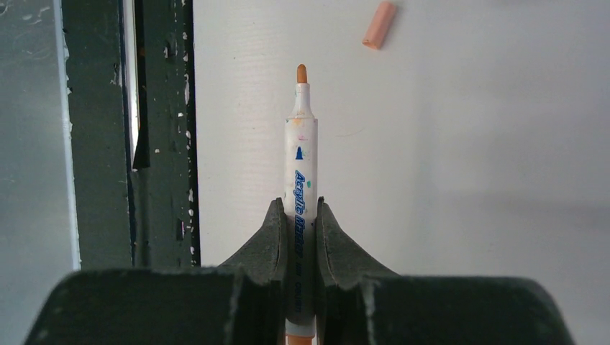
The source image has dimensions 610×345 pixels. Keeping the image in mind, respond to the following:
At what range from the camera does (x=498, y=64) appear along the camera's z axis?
8.29 inches

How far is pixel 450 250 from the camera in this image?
0.228 m

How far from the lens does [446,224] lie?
0.227 meters

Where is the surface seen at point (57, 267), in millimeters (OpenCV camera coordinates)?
(-242, 92, 298)

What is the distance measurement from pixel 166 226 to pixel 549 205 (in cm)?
29.7

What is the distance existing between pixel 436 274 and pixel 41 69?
38.6 cm

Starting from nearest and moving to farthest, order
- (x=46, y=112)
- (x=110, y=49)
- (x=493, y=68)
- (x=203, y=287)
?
(x=203, y=287), (x=493, y=68), (x=110, y=49), (x=46, y=112)

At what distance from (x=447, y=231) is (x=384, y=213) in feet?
0.154

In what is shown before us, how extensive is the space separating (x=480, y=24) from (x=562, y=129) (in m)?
0.090

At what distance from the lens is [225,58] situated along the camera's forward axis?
0.249 m

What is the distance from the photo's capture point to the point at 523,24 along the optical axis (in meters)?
0.206

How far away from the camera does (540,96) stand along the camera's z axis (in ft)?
0.679

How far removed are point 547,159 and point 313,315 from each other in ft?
0.650

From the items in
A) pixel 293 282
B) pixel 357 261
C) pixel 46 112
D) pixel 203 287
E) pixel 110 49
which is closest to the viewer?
pixel 203 287

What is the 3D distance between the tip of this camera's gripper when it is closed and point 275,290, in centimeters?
8.8

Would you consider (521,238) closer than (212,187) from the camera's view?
Yes

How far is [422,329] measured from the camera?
31mm

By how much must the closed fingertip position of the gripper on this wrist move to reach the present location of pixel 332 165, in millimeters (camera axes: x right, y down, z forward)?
(21, -22, 90)

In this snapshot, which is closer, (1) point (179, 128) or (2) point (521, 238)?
(2) point (521, 238)

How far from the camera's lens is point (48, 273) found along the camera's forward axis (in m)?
0.301

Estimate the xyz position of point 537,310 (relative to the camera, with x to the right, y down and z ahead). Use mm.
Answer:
(24, 14, 32)

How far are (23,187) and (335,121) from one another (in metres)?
0.308

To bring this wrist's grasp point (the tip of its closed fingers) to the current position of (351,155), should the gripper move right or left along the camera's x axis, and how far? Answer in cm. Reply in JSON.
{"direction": "right", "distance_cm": 3.5}

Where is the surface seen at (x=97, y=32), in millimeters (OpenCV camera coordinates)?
(-182, -121, 265)

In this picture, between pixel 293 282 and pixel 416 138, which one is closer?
pixel 293 282

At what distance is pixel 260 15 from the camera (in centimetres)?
24.1

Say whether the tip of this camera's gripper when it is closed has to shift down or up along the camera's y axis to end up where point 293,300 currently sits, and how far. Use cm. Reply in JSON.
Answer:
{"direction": "down", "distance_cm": 2.9}
